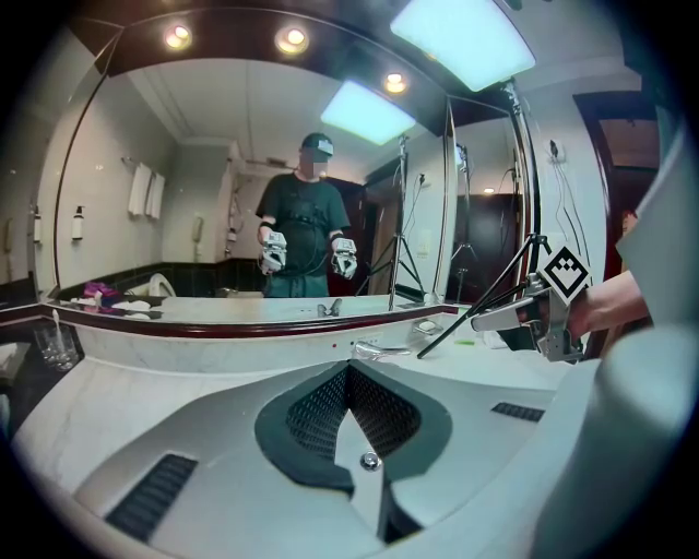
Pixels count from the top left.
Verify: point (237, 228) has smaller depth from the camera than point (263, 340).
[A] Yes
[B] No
[B] No
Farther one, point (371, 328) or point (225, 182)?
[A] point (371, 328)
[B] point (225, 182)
[B] point (225, 182)
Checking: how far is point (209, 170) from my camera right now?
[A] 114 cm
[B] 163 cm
[A] 114 cm
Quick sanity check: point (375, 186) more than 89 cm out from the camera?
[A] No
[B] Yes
[B] Yes
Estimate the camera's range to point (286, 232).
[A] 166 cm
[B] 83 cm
[B] 83 cm
